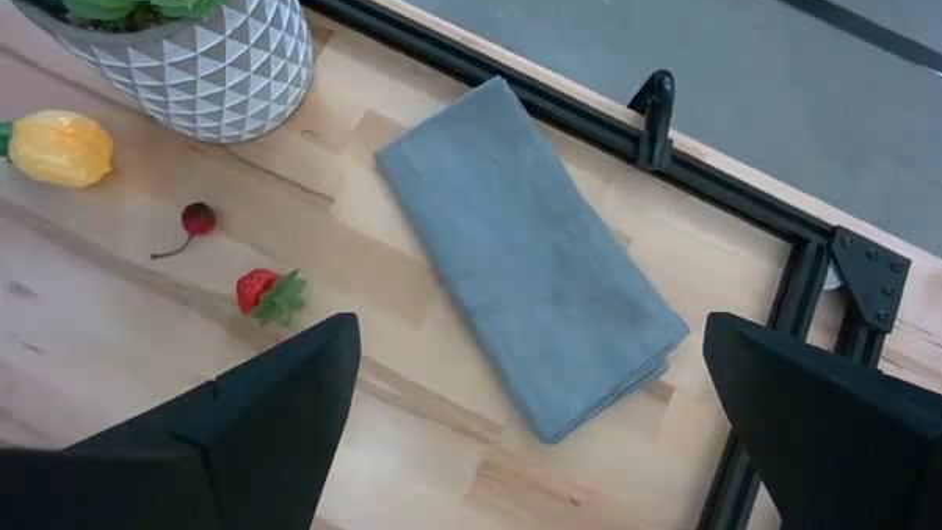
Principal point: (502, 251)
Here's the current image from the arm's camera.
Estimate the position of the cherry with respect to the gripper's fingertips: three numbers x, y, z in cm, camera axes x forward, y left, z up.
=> (23.5, 21.8, 3.8)
